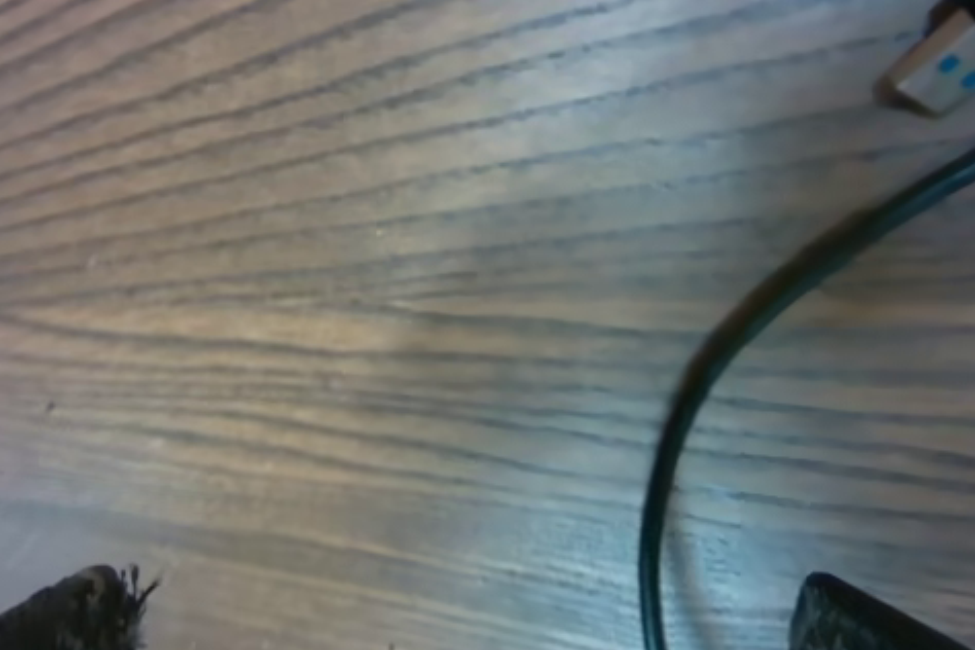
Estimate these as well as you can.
the plug at pixel (941, 70) side relative to gripper (left/right): right
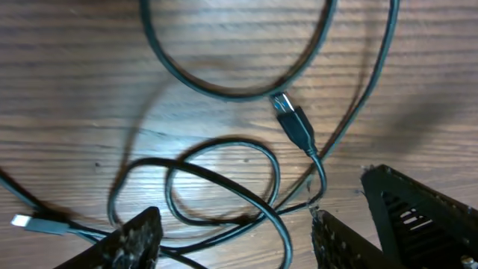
the black plug at pixel (297, 125) side relative to gripper (left/right): right
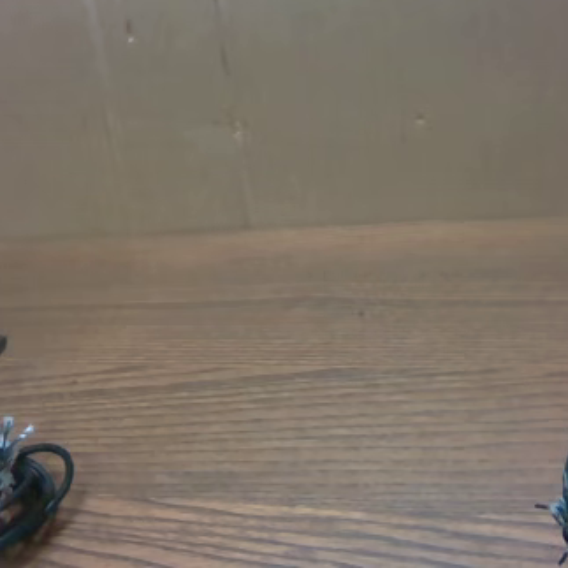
the coil at pixel (23, 472) side relative to gripper (left/right): left
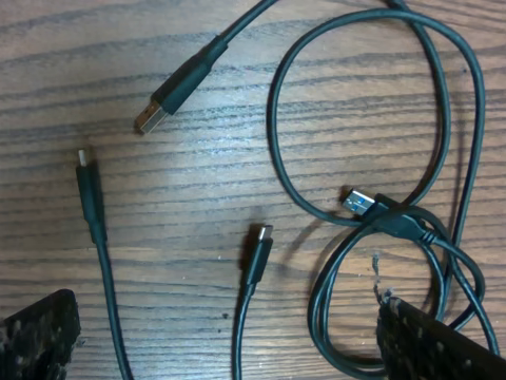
the USB plug at pixel (171, 97) side relative to gripper (left/right): left
